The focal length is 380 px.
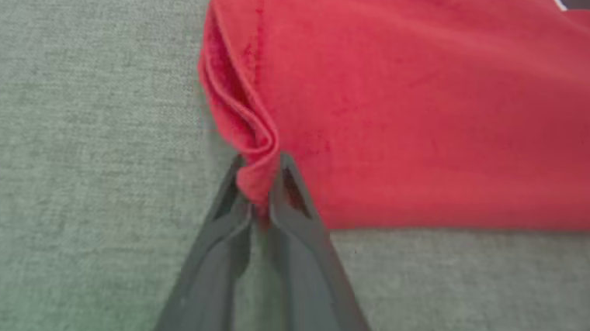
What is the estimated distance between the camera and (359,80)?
122 millimetres

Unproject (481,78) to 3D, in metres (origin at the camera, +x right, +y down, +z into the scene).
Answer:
(0.061, -0.029, 0.127)

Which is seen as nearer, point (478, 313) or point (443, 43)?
point (478, 313)

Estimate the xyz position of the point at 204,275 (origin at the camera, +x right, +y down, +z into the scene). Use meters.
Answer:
(-0.016, 0.020, 0.067)

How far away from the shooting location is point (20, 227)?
0.277ft

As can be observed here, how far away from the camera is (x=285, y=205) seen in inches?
3.29

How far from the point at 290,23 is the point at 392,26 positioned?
0.118ft

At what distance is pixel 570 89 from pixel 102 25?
159 mm

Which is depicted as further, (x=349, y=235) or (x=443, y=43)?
(x=443, y=43)

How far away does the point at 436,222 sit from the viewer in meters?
0.108

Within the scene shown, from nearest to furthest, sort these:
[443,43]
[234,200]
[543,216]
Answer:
[234,200]
[543,216]
[443,43]

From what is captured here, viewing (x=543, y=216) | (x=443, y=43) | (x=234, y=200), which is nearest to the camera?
(x=234, y=200)

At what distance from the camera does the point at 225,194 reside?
0.085 m

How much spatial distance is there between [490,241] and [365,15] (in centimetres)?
8.5

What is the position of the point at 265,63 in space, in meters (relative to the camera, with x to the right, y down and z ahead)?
(-0.009, -0.033, 0.119)

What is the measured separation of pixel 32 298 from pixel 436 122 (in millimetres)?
119

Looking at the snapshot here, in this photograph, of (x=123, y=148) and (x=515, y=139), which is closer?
(x=123, y=148)

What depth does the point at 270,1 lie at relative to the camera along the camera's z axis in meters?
0.130

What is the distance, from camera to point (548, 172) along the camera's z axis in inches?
4.67

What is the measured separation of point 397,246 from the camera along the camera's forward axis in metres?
0.102

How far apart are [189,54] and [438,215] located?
0.091 meters

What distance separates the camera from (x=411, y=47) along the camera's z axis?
130 mm
